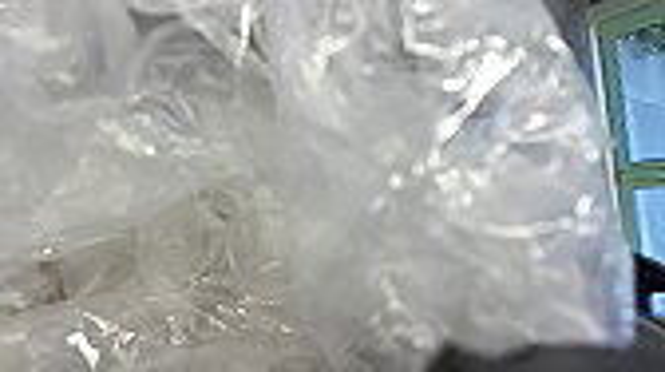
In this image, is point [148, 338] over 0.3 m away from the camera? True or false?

False

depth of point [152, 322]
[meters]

About 0.171 m

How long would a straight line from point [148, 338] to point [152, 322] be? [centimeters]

About 0.7 cm

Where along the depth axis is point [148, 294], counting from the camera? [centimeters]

About 17.5 cm

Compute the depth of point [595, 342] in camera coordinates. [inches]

About 3.0 in

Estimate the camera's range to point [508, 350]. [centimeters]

About 6.9 cm

